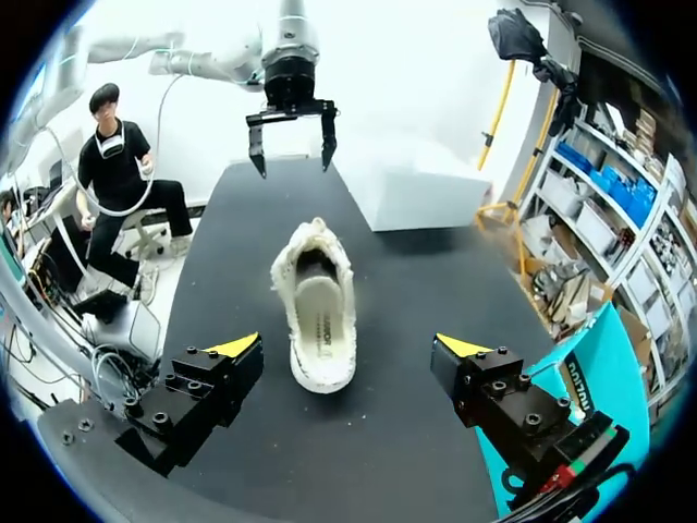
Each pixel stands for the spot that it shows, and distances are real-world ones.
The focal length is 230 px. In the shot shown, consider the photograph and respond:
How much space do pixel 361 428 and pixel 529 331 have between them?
1.177ft

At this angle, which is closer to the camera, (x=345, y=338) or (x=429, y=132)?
(x=345, y=338)

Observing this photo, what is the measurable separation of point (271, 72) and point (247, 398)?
395mm

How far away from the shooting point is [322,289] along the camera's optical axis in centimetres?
26.0

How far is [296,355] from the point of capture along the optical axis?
0.750 ft

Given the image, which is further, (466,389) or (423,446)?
(423,446)

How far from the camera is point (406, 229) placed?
49.7 centimetres

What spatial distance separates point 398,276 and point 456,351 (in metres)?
0.312

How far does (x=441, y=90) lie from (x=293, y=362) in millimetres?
1847

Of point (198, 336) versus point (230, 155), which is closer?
point (198, 336)

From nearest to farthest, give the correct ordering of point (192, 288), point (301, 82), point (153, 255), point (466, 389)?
point (466, 389) → point (301, 82) → point (192, 288) → point (153, 255)

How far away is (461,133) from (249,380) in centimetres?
204.8

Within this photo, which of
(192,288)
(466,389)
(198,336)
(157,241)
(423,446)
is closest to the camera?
(466,389)

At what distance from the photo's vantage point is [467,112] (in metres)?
1.393

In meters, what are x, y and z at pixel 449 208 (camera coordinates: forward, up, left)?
(0.486, 0.115, -0.228)

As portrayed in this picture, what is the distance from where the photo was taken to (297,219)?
47.2 cm

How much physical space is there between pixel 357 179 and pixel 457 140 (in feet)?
5.205

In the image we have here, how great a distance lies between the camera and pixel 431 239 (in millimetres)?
487

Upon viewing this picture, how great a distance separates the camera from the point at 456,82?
1.202 meters

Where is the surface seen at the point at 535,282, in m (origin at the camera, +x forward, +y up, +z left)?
(1.312, -0.180, -1.398)

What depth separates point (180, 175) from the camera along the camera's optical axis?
4.282 feet

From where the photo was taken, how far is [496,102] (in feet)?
4.304

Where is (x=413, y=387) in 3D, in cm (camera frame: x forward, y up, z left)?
(25.4, -16.4, -8.1)
